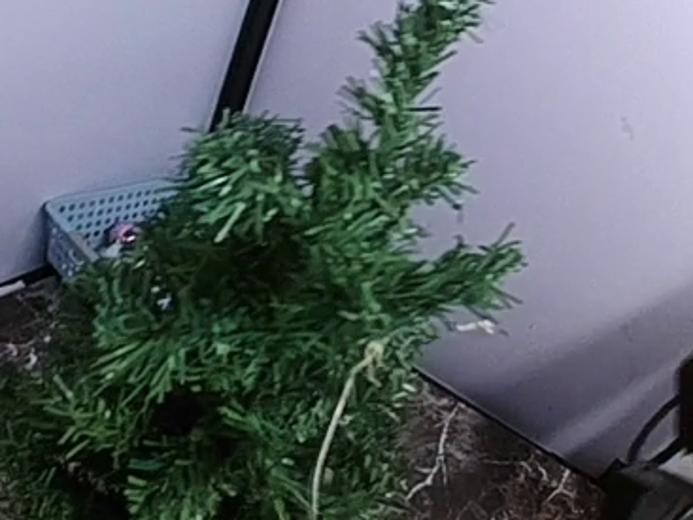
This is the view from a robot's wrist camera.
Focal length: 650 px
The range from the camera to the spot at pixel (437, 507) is 64.8 centimeters.
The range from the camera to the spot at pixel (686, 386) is 25.1 centimeters.
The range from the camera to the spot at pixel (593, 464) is 84.1 centimeters.
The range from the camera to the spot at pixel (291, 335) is 25.5 centimeters.
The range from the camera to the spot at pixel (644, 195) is 71.1 centimeters.
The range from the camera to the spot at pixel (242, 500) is 24.5 centimeters.
